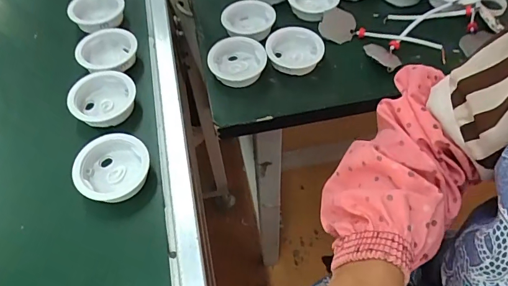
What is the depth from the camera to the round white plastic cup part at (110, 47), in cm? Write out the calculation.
Opposite edges: (74, 50), (137, 50)
True size across the line of sight ≈ 7.6 cm
Size in the image = 137 - 74 = 63 px
Focal length ≈ 400 px
Distance from the camera = focal length × true size / size in the image = 400 × 7.6 / 63 = 48.3 cm
